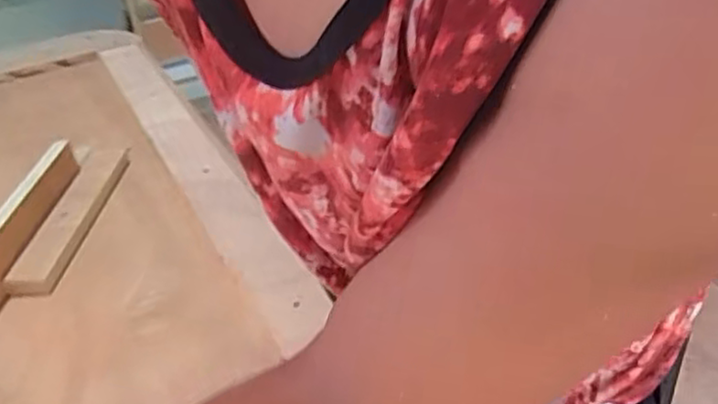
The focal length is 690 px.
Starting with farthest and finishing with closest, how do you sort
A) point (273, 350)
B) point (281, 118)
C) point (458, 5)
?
point (273, 350), point (281, 118), point (458, 5)

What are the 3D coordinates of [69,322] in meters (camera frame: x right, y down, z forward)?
(-0.303, 0.126, 0.756)

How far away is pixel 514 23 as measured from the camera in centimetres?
14.6

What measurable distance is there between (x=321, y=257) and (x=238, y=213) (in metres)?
0.494

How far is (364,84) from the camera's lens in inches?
8.05

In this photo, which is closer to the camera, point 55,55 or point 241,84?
point 241,84

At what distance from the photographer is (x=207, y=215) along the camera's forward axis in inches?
34.17

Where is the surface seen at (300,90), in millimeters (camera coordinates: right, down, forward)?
(-19, -36, 223)

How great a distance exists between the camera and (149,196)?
3.096 feet

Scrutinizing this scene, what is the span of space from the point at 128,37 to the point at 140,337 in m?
0.830

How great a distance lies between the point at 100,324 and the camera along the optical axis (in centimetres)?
75.0

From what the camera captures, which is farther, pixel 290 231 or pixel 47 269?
pixel 47 269

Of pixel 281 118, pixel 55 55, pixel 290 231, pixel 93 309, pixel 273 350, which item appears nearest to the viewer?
pixel 281 118

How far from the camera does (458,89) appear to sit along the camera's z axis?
0.530ft

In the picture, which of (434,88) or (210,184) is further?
(210,184)

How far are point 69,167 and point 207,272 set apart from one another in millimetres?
297

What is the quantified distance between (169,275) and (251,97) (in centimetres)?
59.0

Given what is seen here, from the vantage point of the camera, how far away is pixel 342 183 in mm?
251

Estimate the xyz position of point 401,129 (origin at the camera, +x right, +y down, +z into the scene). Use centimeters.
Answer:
(1.2, -1.9, 18.2)

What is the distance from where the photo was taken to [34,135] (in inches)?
44.31

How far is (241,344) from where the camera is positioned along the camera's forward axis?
0.682 metres

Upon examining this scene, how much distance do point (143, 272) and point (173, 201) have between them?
0.130 metres

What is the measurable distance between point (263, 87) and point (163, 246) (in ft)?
2.119
